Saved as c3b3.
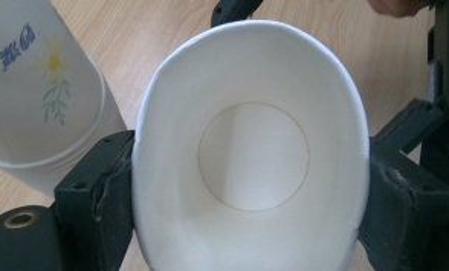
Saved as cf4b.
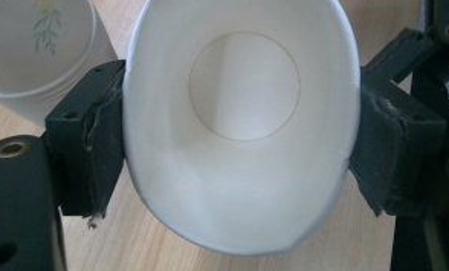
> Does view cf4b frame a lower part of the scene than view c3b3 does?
yes
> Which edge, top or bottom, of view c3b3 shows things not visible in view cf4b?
top
